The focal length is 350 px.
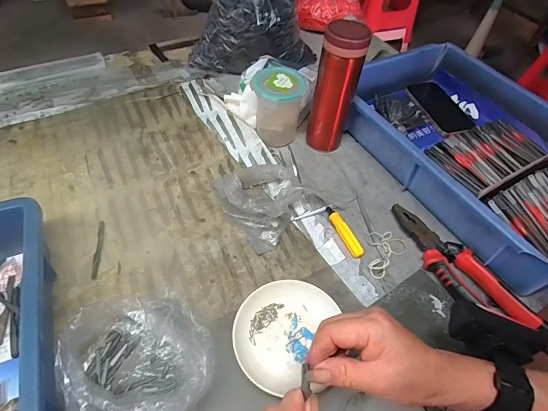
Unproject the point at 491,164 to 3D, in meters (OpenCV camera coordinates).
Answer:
(0.344, -0.064, 0.551)

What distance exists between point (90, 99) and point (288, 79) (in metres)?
0.354

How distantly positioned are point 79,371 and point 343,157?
1.494ft

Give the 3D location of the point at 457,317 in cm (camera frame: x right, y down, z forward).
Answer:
(16.5, 10.1, 31.4)

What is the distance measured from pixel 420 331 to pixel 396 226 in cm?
16.1

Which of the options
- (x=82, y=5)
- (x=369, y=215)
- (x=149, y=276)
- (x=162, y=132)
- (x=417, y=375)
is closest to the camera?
(x=417, y=375)

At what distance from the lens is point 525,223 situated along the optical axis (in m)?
0.439

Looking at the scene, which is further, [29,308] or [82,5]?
[82,5]

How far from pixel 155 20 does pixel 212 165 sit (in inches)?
81.73

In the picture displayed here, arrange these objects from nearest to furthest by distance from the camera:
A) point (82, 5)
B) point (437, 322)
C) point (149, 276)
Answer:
point (437, 322), point (149, 276), point (82, 5)

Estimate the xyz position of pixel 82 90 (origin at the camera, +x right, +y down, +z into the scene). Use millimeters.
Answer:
(-343, -206, 626)

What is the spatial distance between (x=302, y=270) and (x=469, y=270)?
0.212m

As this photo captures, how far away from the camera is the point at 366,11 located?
6.546 feet

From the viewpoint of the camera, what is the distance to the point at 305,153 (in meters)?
0.578

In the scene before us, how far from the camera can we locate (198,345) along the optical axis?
13.59 inches

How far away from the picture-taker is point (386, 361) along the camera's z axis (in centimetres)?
25.6

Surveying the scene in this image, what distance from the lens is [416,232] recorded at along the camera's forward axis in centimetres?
46.8

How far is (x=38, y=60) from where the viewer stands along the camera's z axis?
1.904 meters

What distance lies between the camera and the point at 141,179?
0.511m

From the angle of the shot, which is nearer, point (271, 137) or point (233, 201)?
point (233, 201)

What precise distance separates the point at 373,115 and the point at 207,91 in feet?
1.025

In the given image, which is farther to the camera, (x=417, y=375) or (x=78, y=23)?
(x=78, y=23)

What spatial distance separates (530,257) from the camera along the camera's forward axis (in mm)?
390
